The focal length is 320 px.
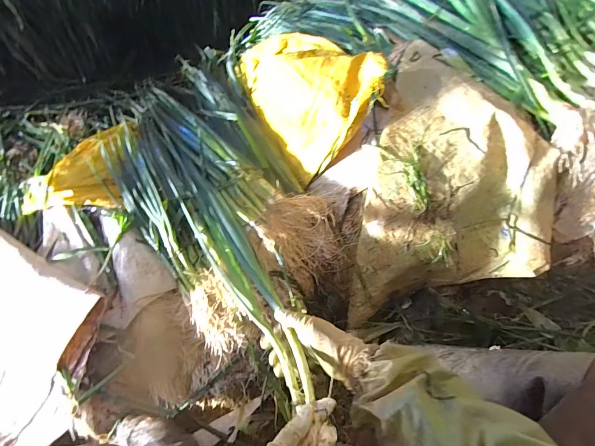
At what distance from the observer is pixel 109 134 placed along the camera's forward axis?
77.2cm

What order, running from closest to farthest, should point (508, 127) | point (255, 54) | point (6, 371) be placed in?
point (508, 127), point (6, 371), point (255, 54)

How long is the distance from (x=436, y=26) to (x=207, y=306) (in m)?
0.662

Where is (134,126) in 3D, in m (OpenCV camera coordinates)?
(-0.401, -0.237, 0.790)

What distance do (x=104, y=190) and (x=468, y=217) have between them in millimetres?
714

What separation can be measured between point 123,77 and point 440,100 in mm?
963

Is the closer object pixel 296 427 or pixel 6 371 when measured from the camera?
pixel 296 427

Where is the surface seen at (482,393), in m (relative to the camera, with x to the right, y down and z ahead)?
(0.245, 0.227, 0.426)

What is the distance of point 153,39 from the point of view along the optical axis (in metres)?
1.094

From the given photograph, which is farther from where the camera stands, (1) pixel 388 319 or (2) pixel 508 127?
(1) pixel 388 319

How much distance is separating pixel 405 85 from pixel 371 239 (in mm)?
296

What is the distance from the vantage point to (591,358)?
1.203ft

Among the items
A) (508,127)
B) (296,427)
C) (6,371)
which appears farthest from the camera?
(6,371)

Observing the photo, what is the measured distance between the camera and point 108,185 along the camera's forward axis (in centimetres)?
68.0

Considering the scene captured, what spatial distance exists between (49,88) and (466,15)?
3.594 ft

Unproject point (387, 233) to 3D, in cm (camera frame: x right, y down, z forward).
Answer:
(16.4, 1.9, 58.3)

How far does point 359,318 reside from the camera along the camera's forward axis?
0.660 meters

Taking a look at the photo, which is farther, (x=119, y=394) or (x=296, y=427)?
(x=119, y=394)

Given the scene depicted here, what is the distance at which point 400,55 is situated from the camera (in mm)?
626

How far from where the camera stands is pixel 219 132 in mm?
778

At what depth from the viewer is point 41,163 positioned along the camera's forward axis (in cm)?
79.9

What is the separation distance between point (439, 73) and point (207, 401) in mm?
753

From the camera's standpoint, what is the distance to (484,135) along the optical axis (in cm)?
53.1
